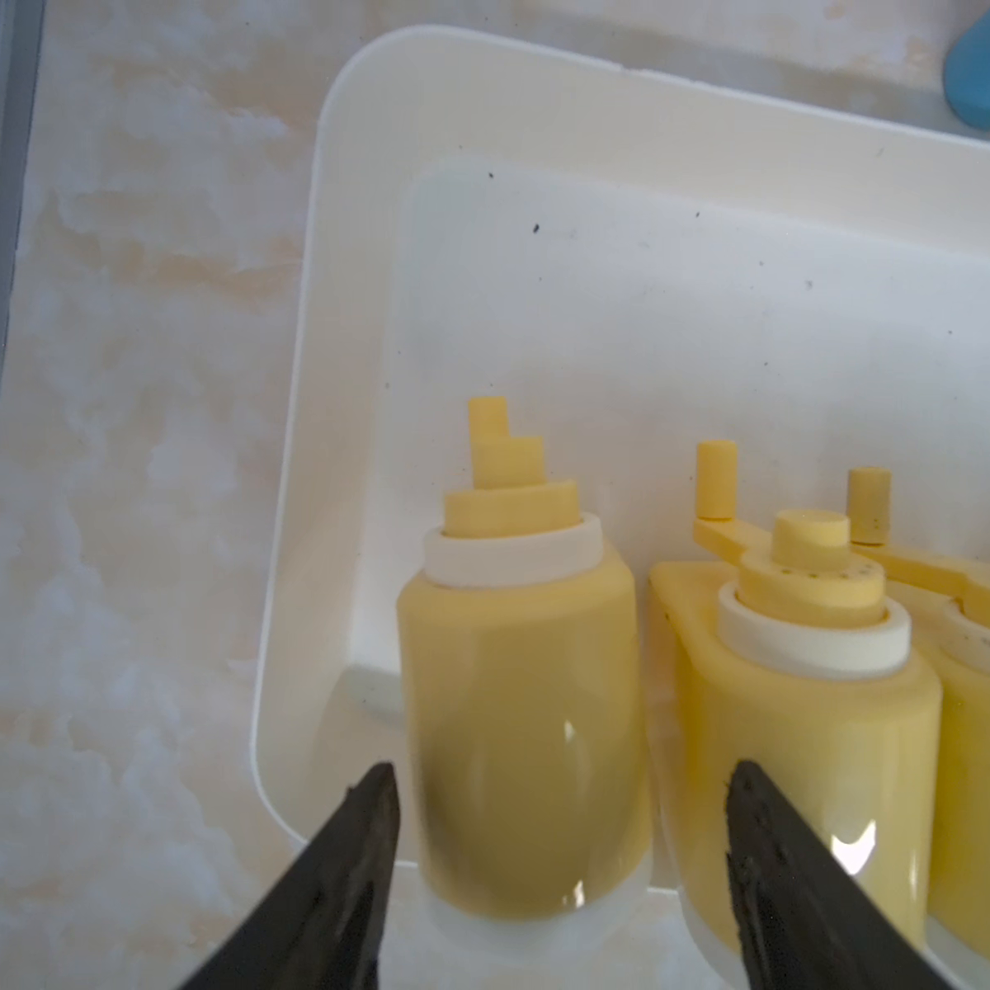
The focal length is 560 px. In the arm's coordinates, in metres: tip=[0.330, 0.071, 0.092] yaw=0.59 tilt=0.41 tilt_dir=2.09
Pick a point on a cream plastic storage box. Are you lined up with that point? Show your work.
Cream plastic storage box: at (727, 283)
Going straight down, the gripper lands at: (569, 796)
Gap right in the image ≈ 0.050 m
Gap up in the image ≈ 0.102 m
Image right, in the arm's axes = (cos(yaw), sin(yaw)) = (cos(0.59), sin(0.59)) = (0.831, 0.556)
Image up, in the arm's axes = (-sin(yaw), cos(yaw)) = (-0.556, 0.831)
Move = gap right × image right + gap up × image up = 0.050 × (0.831, 0.556) + 0.102 × (-0.556, 0.831) = (-0.015, 0.113) m
Goal = tip + move = (0.330, 0.071) + (-0.015, 0.113) = (0.315, 0.184) m
Length of the move = √((-0.015)² + 0.113²) = 0.114 m
Lined up (within 0.02 m)? 0.114 ≥ 0.02, so no
